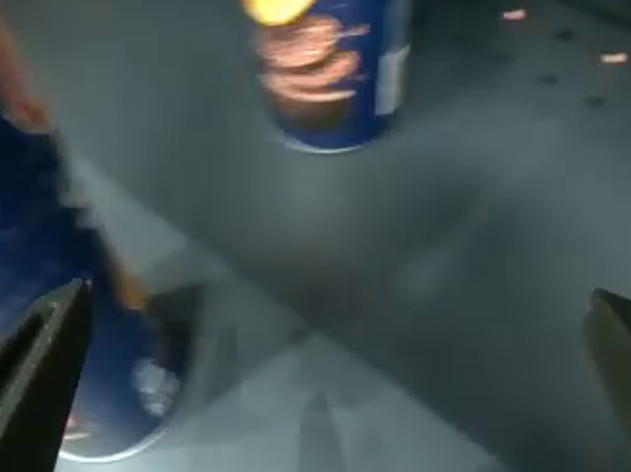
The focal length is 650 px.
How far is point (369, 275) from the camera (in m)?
0.297
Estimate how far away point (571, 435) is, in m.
0.258
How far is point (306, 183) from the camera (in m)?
0.324
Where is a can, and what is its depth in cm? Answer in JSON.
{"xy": [328, 14], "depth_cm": 26.2}
